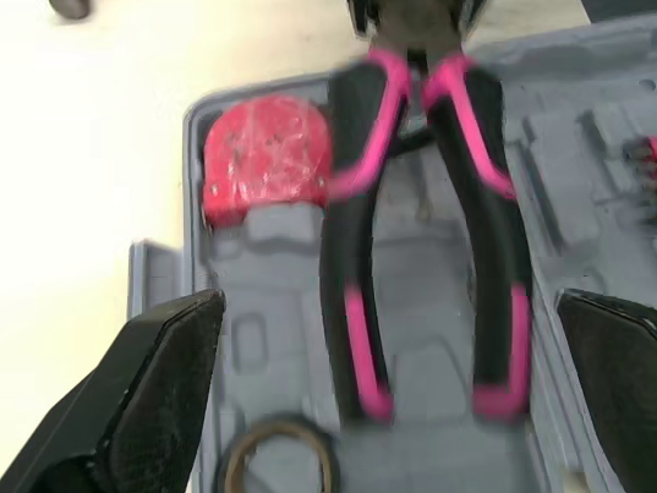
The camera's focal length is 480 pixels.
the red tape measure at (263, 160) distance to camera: 8.3 inches
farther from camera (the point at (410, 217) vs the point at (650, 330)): The point at (410, 217)
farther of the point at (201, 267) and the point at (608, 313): The point at (201, 267)
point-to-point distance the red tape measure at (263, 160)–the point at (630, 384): 6.5 inches
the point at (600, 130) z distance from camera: 7.8 inches
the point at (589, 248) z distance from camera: 7.2 inches
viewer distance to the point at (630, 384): 2.9 inches
